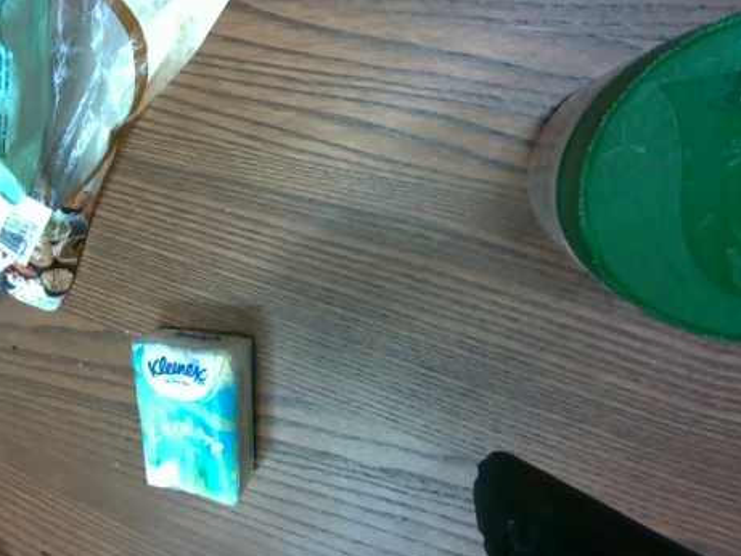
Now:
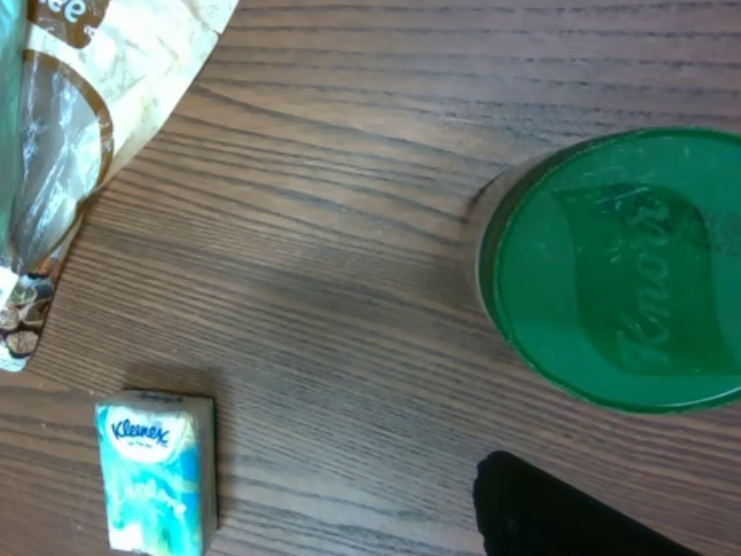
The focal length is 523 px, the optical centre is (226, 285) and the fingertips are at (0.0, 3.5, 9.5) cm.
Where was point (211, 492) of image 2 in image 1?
[248, 432]
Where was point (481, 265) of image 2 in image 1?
[560, 182]
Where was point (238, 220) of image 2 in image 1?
[281, 149]
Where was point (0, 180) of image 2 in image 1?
[31, 107]
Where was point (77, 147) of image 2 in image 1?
[110, 71]
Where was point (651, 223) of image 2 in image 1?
out of view
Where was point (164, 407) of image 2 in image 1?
[202, 345]
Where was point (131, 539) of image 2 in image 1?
[167, 476]
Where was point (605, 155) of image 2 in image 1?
[734, 34]
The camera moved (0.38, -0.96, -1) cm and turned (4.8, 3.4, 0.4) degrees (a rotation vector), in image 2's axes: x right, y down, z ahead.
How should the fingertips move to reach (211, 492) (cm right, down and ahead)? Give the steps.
In image 1: (248, 432)
Lens distortion: small
With the camera's turn undone = (248, 432) rotated by (-4.8, -3.4, -0.4) degrees = (218, 480)
Parallax in y = 480 − 492 = -12 px
Pixels from centre = 480 − 285 = 195 px
Depth = (focal length × move down − pixels from centre × move ahead) ÷ parallax = (523 × (-0.96) − 195 × (-1)) ÷ (-12) = (-502.08 − (-195)) ÷ (-12) = -307.08 ÷ (-12) = 25.6 cm
Right of the camera = (x − centre x) × depth ÷ focal length = (211 − 226) × 25.6 ÷ 523 = -0.7 cm
Down from the camera = (y − centre y) × depth ÷ focal length = (492 − 285) × 25.6 ÷ 523 = 10.1 cm
From the fingertips = (right, down, depth) − fingertips = (-0.7, 10.1, 25.6) − (0.0, 3.5, 9.5) = (-0.7, 6.6, 16.1) cm
If I closed now, would that point be between the fingertips? no
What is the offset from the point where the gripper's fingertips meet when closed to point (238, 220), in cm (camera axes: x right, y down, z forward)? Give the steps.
In image 1: (281, 149)
Lens distortion: small
With the camera's turn undone = (281, 149) rotated by (-4.8, -3.4, -0.4) degrees = (248, 195)
Parallax in y = 195 − 220 = -25 px
Pixels from centre = 195 − 285 = -90 px
Depth = (focal length × move down − pixels from centre × move ahead) ÷ parallax = (523 × (-0.96) − (-90) × (-1)) ÷ (-25) = (-502.08 − 90) ÷ (-25) = -592.08 ÷ (-25) = 23.7 cm
Right of the camera = (x − centre x) × depth ÷ focal length = (238 − 226) × 23.7 ÷ 523 = 0.5 cm
Down from the camera = (y − centre y) × depth ÷ focal length = (220 − 285) × 23.7 ÷ 523 = -2.9 cm
From the fingertips = (right, down, depth) − fingertips = (0.5, -2.9, 23.7) − (0.0, 3.5, 9.5) = (0.5, -6.4, 14.2) cm
If I closed now, would that point be between the fingertips? no
